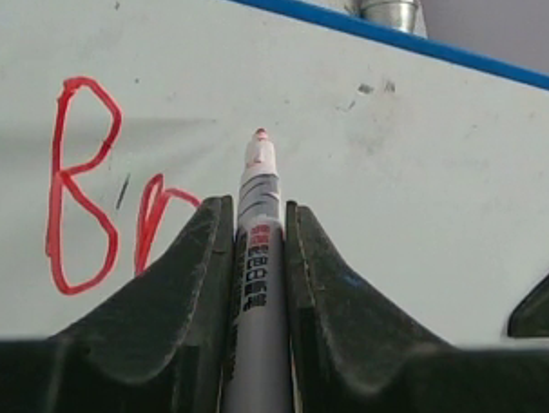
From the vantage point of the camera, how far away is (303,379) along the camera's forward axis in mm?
80

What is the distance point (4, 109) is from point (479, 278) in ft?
0.684

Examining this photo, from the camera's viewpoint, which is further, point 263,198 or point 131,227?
point 131,227

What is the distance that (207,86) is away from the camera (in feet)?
0.686

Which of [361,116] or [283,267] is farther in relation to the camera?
[361,116]

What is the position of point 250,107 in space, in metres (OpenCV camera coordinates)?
(-0.007, -0.031, 0.219)

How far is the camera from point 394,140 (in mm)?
255

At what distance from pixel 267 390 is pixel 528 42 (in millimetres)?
748

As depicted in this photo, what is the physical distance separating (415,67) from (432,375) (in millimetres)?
224

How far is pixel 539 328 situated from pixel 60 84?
244 mm

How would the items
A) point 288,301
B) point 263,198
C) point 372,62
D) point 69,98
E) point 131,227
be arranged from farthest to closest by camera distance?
point 372,62, point 131,227, point 69,98, point 263,198, point 288,301

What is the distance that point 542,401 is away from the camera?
3.4 centimetres

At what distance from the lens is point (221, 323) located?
108 millimetres

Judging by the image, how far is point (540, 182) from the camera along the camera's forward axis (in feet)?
1.005

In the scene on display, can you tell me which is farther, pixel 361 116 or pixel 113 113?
pixel 361 116

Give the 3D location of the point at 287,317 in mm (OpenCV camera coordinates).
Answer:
(2, 17, 111)

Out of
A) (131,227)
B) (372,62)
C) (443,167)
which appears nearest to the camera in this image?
(131,227)

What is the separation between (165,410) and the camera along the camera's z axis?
0.169ft

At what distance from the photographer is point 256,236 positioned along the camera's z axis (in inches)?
5.29

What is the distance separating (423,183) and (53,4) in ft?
0.499

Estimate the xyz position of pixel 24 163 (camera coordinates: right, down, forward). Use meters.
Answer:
(-0.067, -0.012, 0.189)

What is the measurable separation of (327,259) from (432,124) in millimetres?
165

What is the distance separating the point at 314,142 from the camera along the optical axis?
0.237 meters
